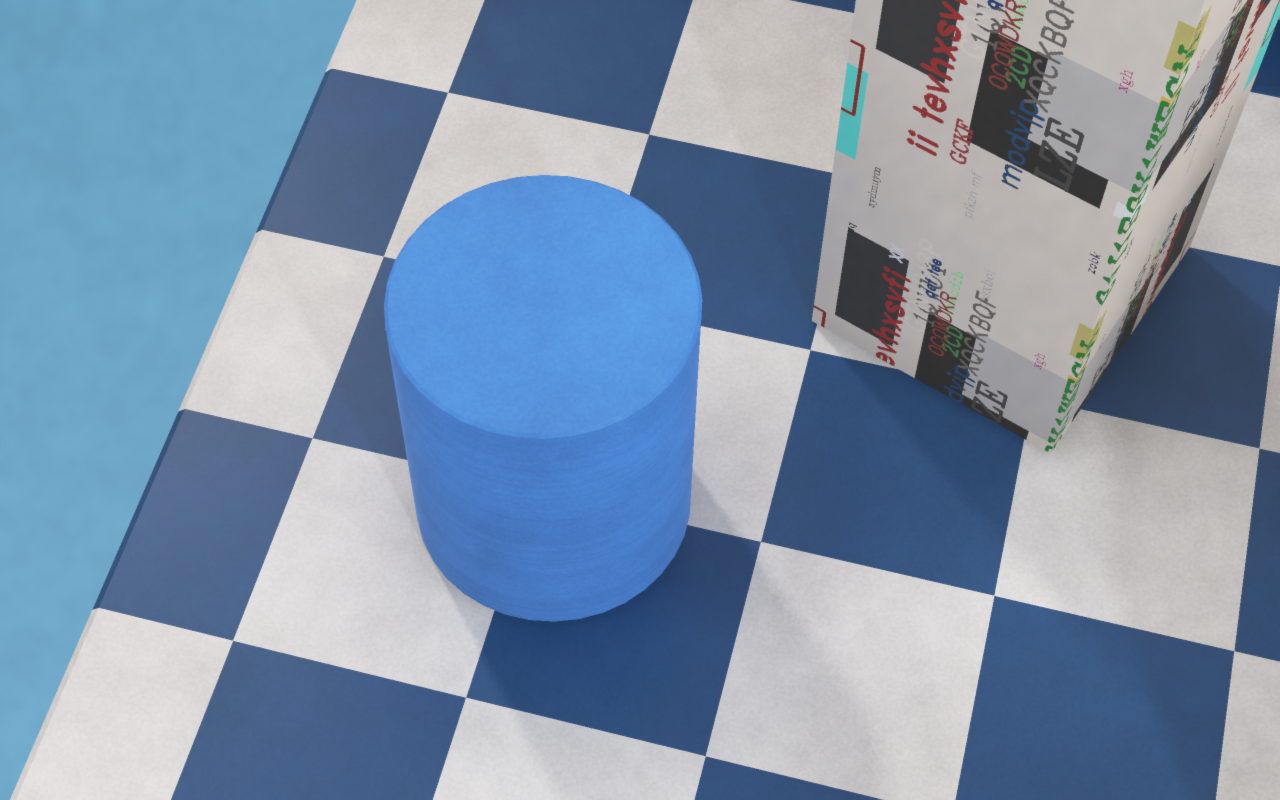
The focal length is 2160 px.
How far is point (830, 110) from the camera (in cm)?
54.9
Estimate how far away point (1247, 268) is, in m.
0.52
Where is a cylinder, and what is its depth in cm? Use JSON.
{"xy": [547, 392], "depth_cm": 41.0}
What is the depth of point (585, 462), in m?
0.41
